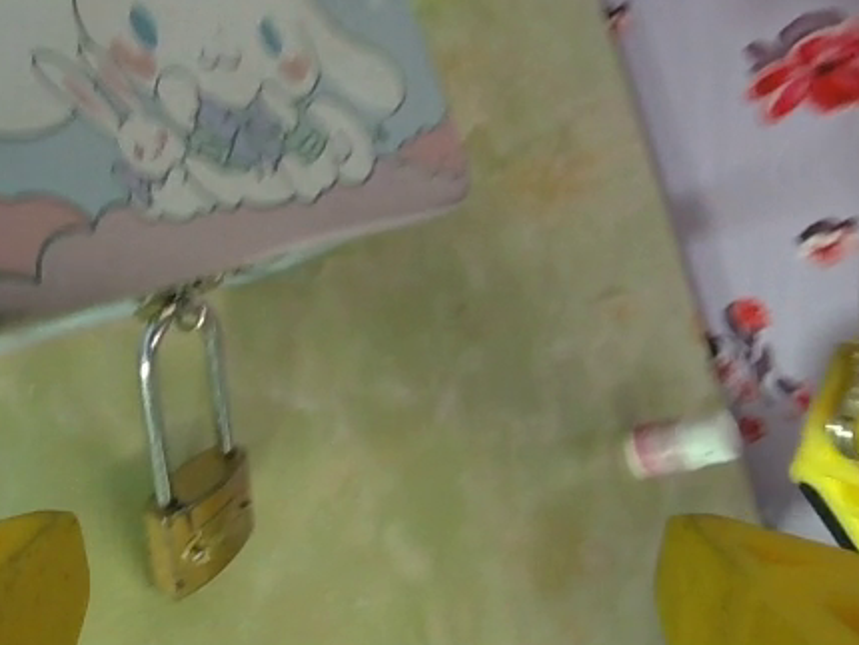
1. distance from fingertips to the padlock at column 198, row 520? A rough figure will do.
It measures 101mm.
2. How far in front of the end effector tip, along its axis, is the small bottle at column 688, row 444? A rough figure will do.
Approx. 244mm.
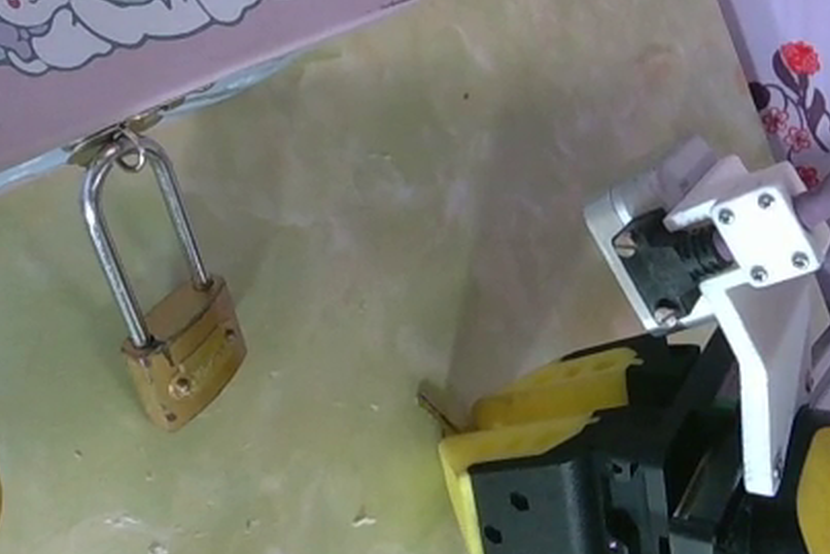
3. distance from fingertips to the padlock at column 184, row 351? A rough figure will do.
It measures 106mm.
